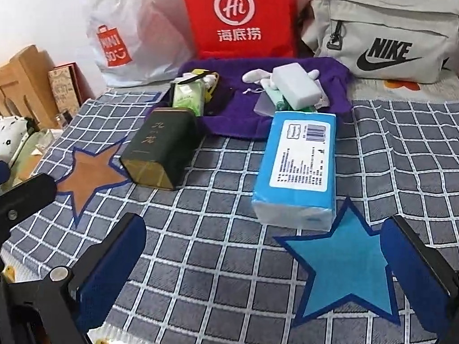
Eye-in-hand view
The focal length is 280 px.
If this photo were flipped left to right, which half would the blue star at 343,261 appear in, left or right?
left

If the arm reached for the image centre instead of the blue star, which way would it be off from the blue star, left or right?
left

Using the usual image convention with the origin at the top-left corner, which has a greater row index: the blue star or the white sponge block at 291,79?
the blue star

